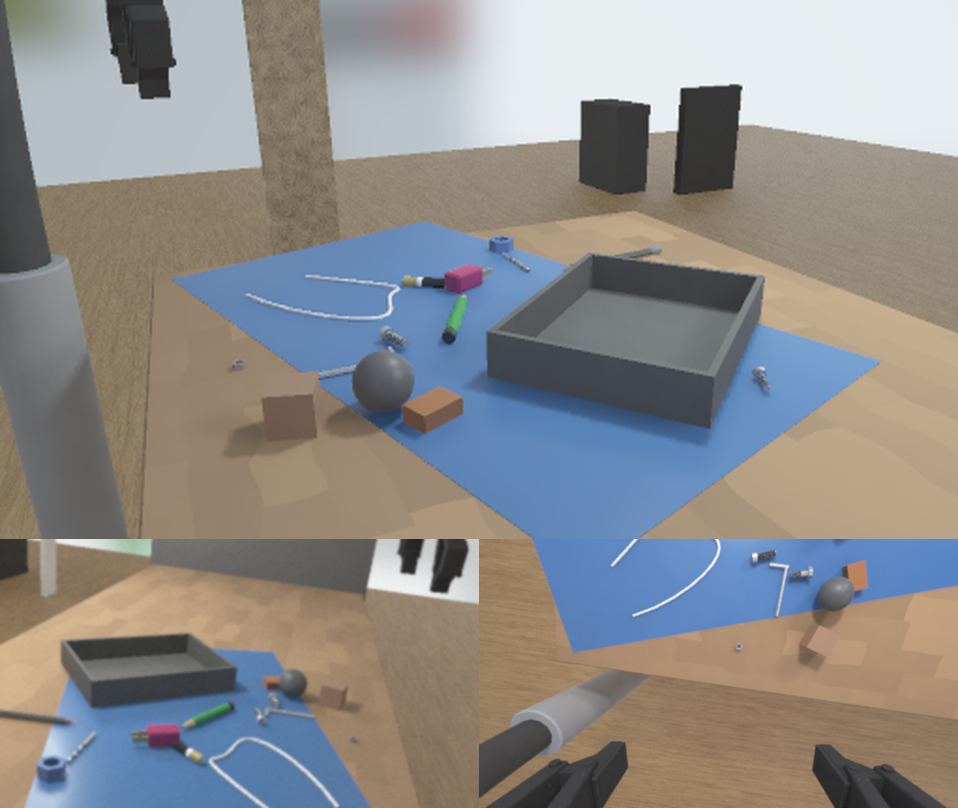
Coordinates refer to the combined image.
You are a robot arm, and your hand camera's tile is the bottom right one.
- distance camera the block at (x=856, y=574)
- 274 mm
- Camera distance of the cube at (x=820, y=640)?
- 280 mm
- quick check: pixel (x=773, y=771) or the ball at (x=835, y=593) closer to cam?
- The ball at (x=835, y=593)
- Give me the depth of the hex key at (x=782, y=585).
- 288 mm
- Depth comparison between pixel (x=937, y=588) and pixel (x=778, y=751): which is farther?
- Pixel (x=778, y=751)
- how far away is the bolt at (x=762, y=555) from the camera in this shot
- 276 mm
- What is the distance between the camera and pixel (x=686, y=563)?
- 290 mm
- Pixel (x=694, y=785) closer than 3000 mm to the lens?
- Yes
